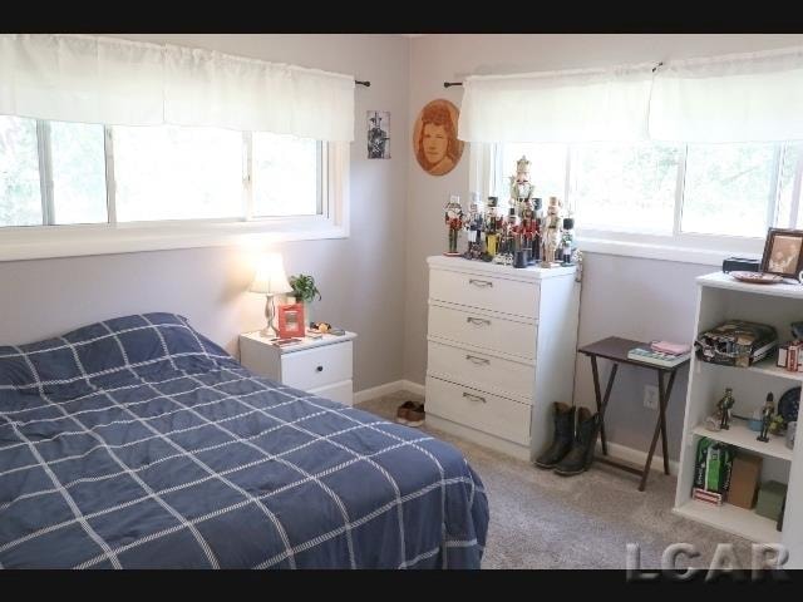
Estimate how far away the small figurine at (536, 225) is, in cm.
349.2
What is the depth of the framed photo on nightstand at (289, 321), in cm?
351.8
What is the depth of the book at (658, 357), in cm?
304.7
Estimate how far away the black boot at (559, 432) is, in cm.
342.4
